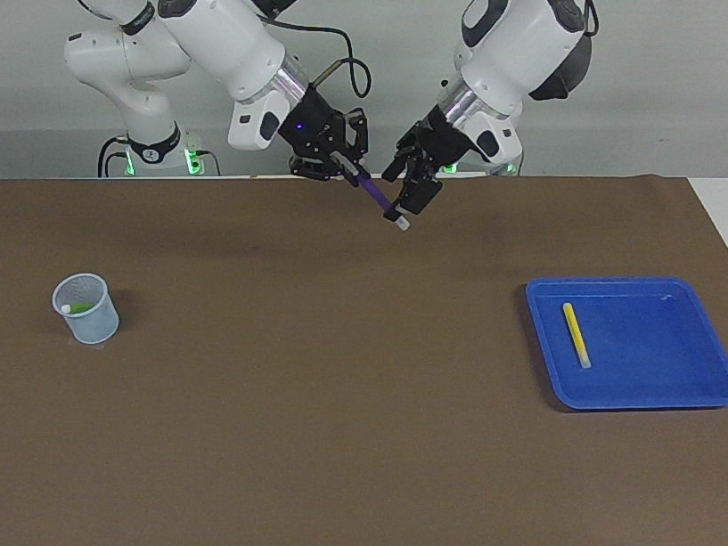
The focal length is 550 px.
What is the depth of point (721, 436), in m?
0.907
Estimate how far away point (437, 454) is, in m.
0.885
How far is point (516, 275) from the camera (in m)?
1.087
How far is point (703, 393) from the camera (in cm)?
95.1
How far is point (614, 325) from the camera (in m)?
1.021
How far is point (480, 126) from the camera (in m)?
0.681
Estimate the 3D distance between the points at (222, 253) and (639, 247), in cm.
86.6
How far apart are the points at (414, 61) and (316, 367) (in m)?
1.165
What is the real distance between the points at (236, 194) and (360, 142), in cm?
51.7
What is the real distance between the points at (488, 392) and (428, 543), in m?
0.276
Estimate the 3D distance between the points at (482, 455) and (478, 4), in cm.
66.2
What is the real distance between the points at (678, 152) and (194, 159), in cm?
181.1
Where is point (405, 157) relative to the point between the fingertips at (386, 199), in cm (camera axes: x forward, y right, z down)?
-2.2, 2.7, -5.9
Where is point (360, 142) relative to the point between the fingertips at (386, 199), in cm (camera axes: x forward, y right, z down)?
-8.4, -4.5, -6.5
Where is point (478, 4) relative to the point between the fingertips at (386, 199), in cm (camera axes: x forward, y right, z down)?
-15.5, 9.9, -22.0
